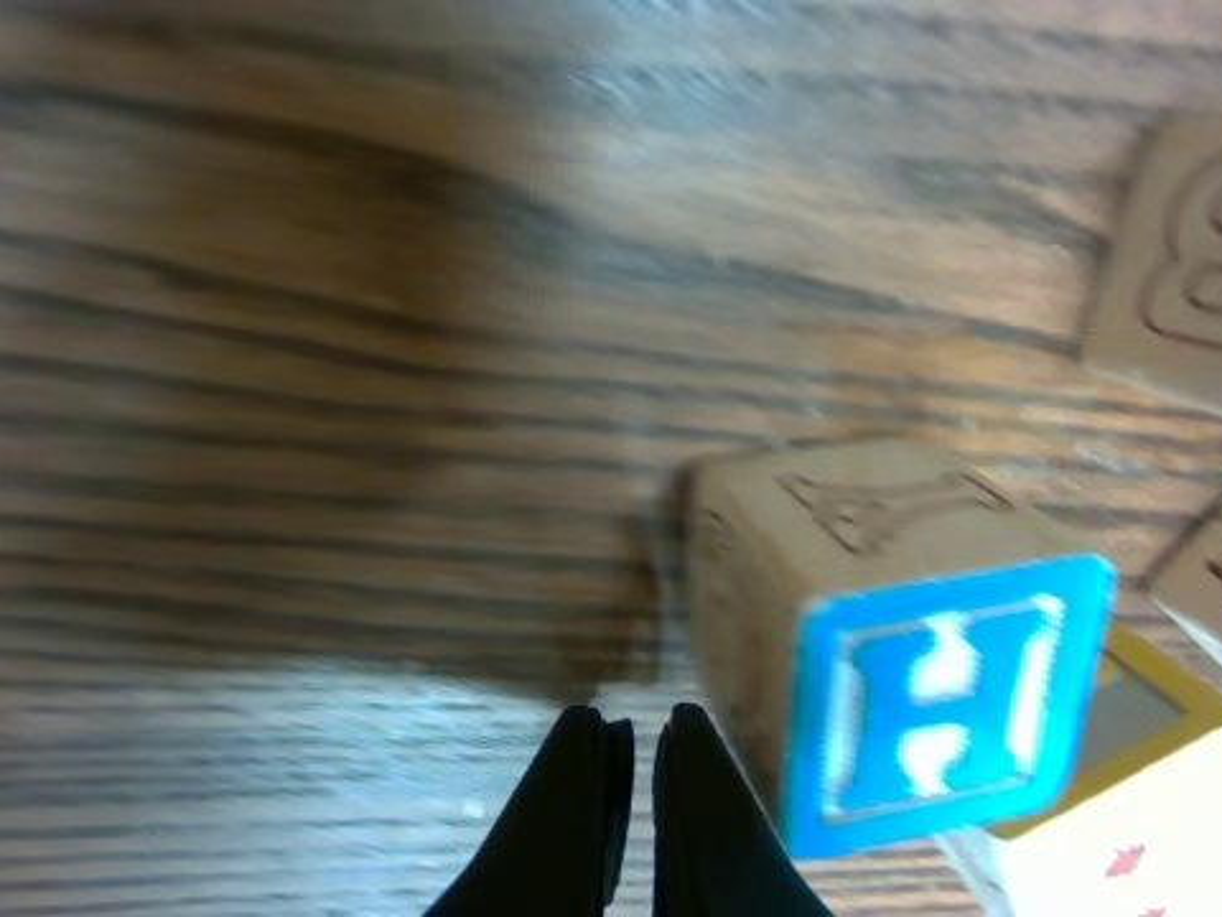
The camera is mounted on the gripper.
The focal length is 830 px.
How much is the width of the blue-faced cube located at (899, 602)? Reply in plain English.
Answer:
42 mm, roughly.
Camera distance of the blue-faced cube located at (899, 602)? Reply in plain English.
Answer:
72 mm, roughly.
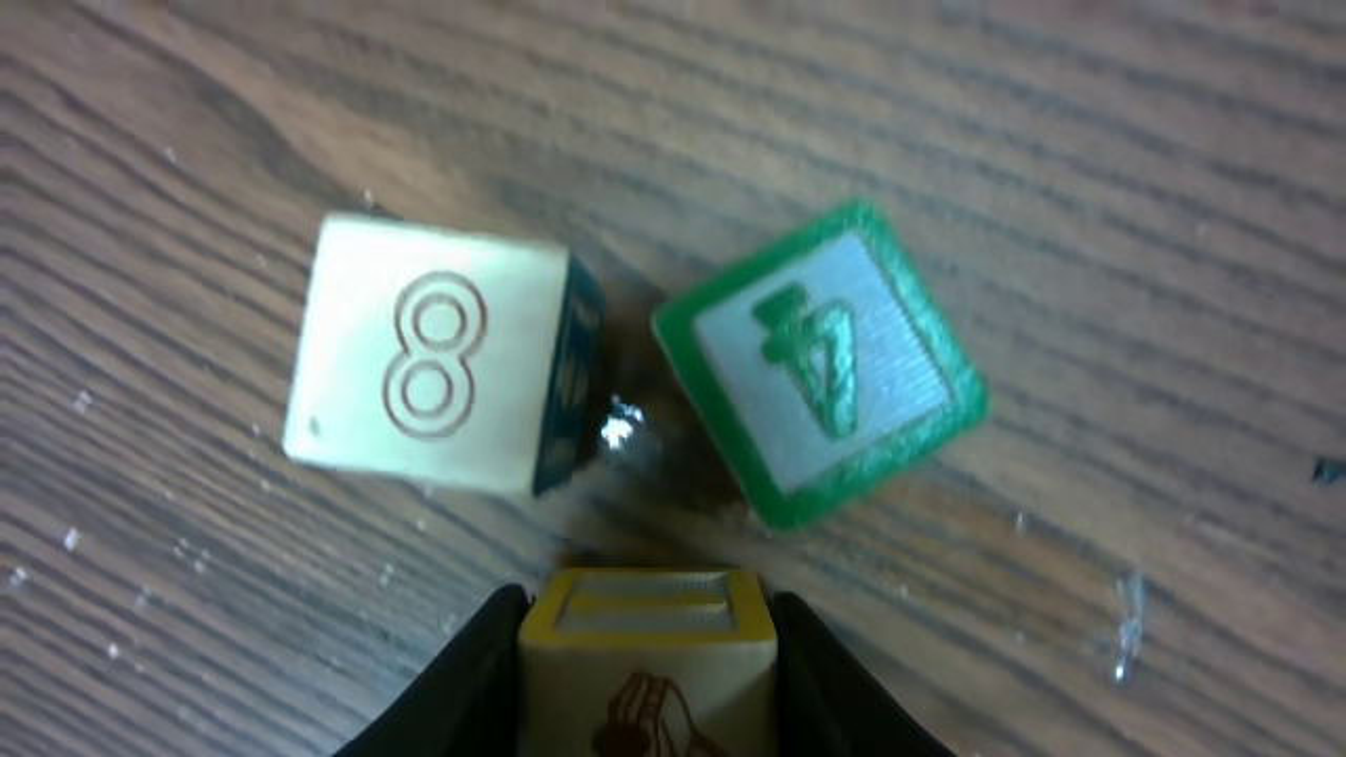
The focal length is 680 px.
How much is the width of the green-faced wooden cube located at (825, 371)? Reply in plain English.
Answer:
29 mm, roughly.
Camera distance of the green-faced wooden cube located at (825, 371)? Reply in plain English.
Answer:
77 mm, roughly.
